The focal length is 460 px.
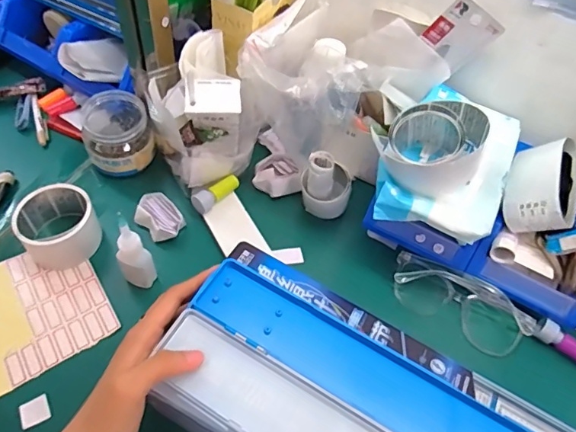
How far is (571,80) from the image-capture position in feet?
1.54

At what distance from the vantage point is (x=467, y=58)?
19.30 inches

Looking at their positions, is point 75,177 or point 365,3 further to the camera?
point 75,177

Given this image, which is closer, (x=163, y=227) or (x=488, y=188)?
(x=488, y=188)

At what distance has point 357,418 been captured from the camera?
0.34 meters

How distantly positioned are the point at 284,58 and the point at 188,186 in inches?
7.54

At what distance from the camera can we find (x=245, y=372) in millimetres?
349

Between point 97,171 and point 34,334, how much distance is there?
211 millimetres

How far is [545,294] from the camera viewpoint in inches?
18.67

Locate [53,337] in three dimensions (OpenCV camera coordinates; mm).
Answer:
(-228, 116, 449)

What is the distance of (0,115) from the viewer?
0.61 meters

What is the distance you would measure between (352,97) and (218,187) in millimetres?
187

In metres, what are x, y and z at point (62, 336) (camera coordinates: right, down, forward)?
(-0.220, 0.116, 0.451)

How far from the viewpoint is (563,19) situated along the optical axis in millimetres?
428

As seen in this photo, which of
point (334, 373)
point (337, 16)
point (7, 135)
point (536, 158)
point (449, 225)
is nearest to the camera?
point (334, 373)

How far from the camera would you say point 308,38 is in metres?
0.55

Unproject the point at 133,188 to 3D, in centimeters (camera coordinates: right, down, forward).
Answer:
(-19.2, -3.5, 56.2)

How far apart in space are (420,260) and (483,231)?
9.9 centimetres

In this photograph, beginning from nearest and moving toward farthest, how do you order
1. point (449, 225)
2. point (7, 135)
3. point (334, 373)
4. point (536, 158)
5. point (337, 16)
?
point (334, 373) < point (449, 225) < point (536, 158) < point (337, 16) < point (7, 135)

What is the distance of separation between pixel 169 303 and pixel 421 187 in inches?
10.16

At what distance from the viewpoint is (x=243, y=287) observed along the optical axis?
1.262ft

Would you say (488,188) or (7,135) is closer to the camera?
(488,188)

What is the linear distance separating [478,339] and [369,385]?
0.19m
